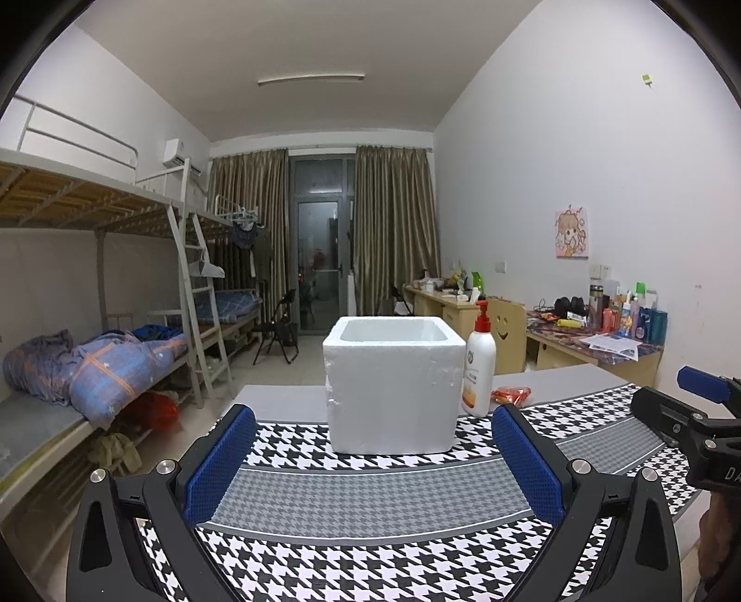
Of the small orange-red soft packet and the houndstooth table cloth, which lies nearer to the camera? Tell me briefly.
Going with the houndstooth table cloth.
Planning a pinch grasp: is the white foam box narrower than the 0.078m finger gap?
no
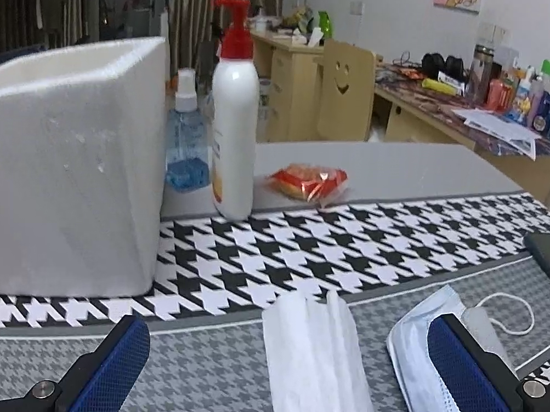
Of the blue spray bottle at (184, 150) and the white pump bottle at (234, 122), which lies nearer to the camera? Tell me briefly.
Going with the white pump bottle.
